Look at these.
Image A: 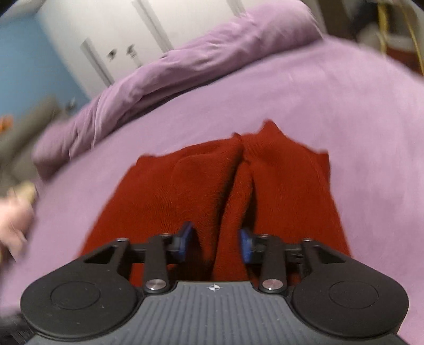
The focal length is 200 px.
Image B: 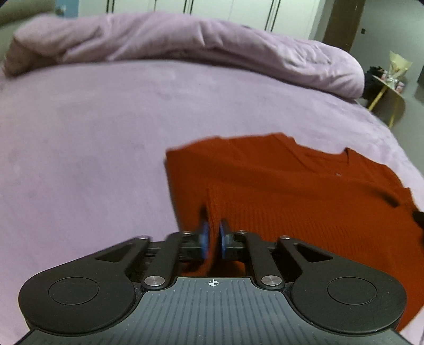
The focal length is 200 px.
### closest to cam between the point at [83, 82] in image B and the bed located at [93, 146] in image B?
the bed located at [93, 146] in image B

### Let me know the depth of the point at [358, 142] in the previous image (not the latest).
~6.7 inches

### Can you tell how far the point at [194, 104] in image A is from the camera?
~18.8 inches

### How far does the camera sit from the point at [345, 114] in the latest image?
~20.3 inches

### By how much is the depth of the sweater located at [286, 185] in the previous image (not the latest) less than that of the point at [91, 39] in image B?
12.9 inches

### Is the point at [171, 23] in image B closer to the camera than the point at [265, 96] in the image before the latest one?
no

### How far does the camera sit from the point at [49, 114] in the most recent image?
~10.4 inches

